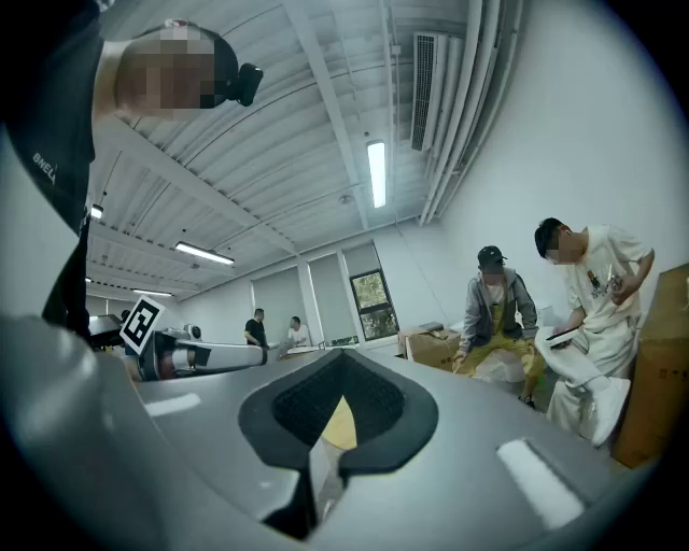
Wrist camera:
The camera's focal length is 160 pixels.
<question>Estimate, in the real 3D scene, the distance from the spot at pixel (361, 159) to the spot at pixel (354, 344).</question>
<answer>126.8in</answer>
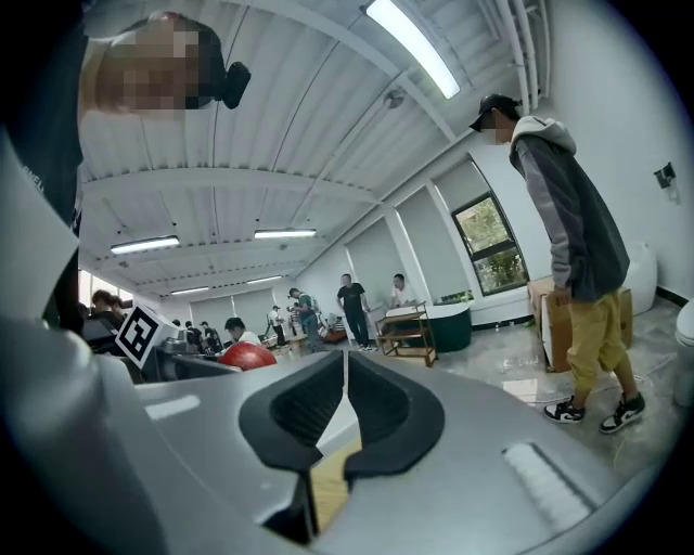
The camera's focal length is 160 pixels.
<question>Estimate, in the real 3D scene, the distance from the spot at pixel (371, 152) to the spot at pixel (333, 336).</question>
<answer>158.2in</answer>
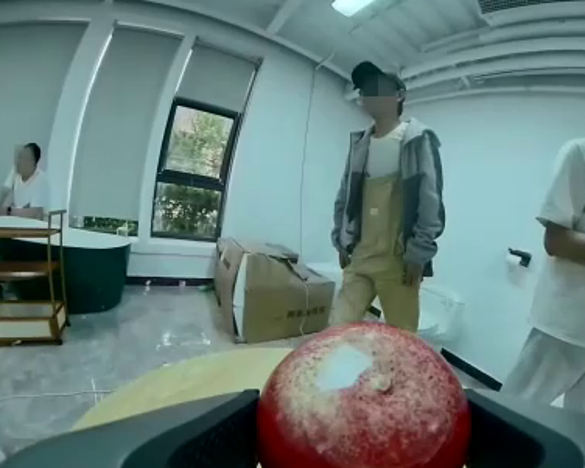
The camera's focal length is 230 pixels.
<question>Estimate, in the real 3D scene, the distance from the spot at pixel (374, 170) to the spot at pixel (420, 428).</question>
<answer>41.5in</answer>
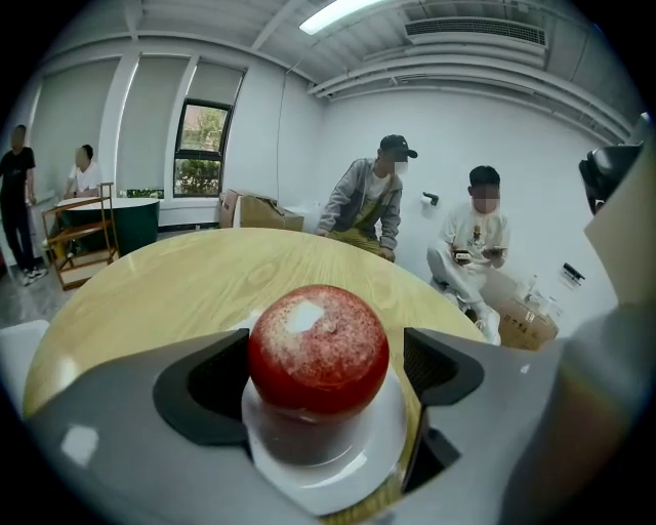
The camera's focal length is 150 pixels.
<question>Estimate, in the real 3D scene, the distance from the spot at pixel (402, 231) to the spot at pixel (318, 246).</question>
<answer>66.7in</answer>
